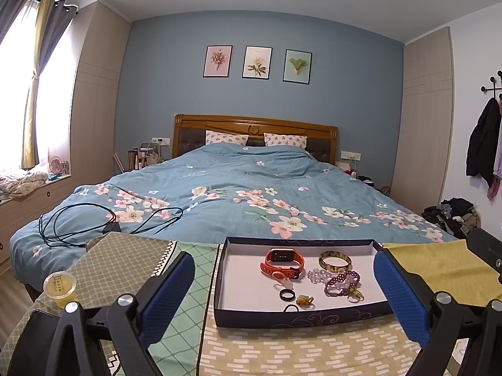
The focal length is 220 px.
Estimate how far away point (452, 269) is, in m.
0.36
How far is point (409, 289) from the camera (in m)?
0.07
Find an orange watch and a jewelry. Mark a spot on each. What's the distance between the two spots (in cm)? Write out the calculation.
Orange watch: at (276, 255), depth ≈ 37.6 cm
Jewelry: at (332, 268), depth ≈ 36.2 cm
Difference across the image ≈ 9.9 cm
Depth difference = 37.6 - 36.2 = 1.4 cm
Straight-line distance = sqrt(difference across the image^2 + depth difference^2) = sqrt(9.9^2 + 1.4^2) = 10.0 cm
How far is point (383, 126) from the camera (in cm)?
248.5
